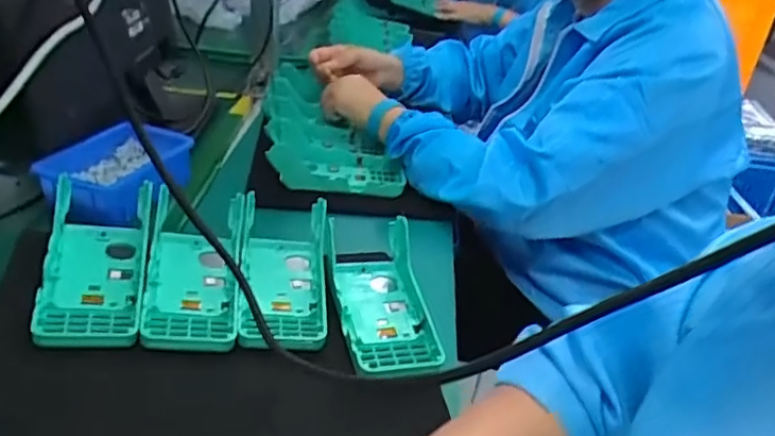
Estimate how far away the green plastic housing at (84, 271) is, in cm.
53.6
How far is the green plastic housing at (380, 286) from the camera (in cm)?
56.6
